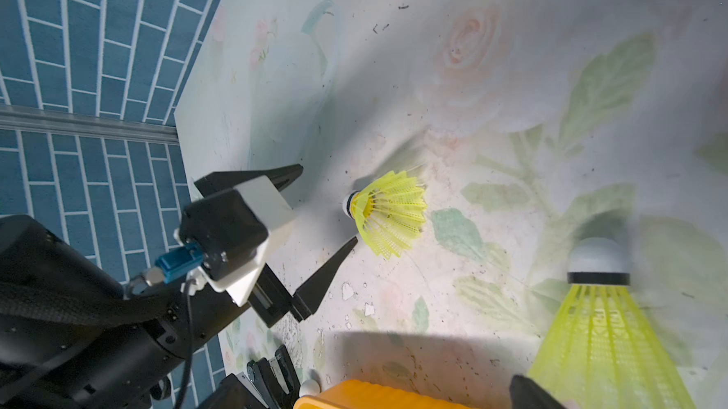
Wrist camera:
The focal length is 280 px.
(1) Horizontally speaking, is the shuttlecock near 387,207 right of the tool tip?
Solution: yes
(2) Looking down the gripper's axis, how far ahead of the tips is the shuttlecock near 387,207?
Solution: 0.179 m
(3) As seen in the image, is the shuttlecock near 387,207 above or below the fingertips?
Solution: above
